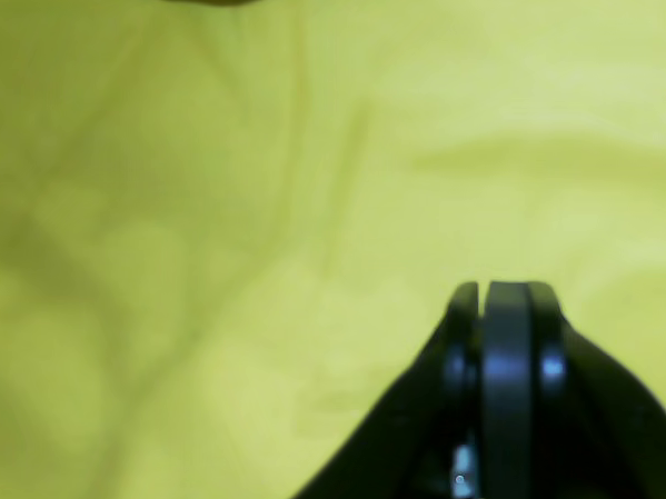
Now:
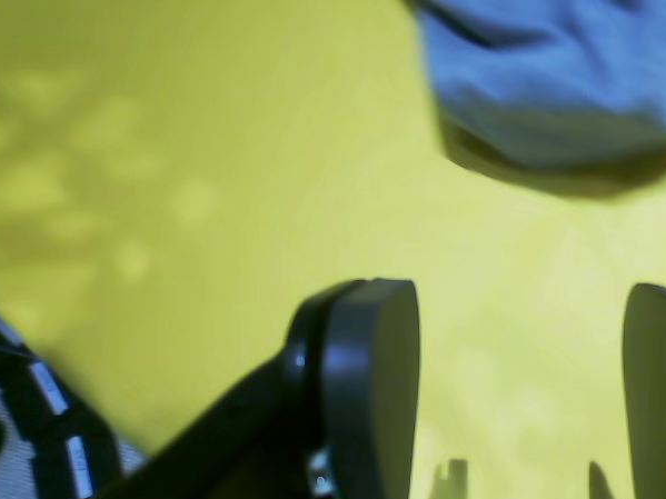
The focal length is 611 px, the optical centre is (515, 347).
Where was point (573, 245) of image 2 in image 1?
[188, 54]
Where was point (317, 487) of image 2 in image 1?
on the gripper
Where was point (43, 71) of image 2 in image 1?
out of view
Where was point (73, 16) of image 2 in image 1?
out of view
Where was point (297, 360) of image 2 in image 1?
on the gripper
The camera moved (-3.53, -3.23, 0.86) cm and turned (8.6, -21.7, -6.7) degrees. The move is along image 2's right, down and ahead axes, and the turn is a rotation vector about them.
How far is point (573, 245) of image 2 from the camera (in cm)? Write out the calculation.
Match in image 1: (188, 54)
Lens distortion: small
Corrected for the turn = (188, 54) rotated by (-8.6, 21.7, 6.7) degrees = (480, 166)
Parallax in x = 480 − 573 = -93 px
Pixels from centre = 480 − 515 = -35 px
Depth = (focal length × move right − pixels from centre × move ahead) ÷ parallax = (611 × (-3.53) − (-35) × 0.86) ÷ (-93) = (-2156.83 − (-30.1)) ÷ (-93) = -2126.73 ÷ (-93) = 22.9 cm
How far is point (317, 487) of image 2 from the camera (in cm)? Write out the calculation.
Match in image 1: it moves with the camera, so can't triangulate
Depth ≈ 8.8 cm
